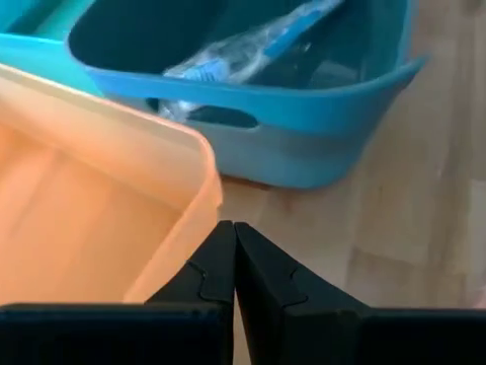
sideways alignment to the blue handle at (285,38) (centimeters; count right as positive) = 4
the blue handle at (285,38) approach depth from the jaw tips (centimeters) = 11
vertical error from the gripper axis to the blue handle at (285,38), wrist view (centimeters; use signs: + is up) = 7
